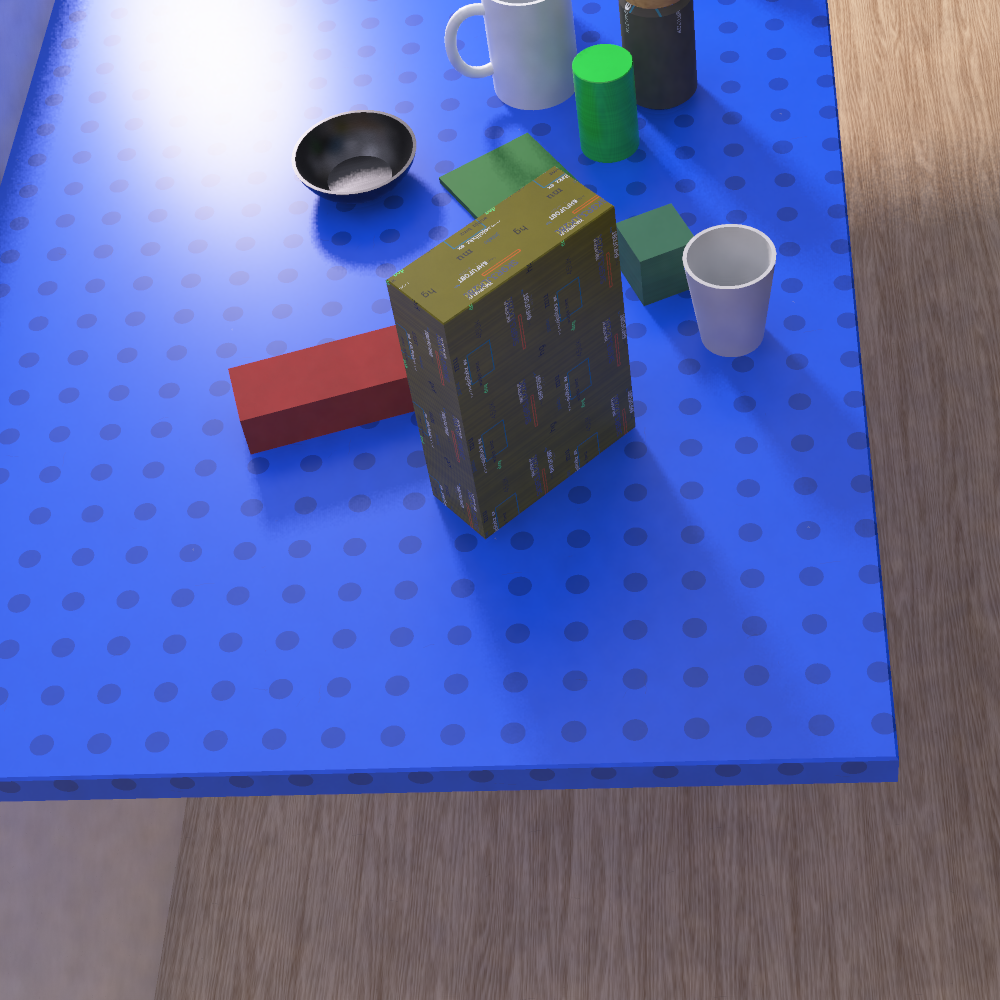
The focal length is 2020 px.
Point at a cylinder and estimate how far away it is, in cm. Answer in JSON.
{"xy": [606, 103], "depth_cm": 162.6}
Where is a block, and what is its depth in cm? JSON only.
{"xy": [321, 389], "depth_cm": 149.7}
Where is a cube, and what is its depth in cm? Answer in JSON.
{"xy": [654, 253], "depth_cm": 153.3}
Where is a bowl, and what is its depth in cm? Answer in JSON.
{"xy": [354, 156], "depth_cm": 171.1}
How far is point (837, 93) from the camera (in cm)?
287.7
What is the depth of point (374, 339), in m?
1.523
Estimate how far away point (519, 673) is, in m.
1.361
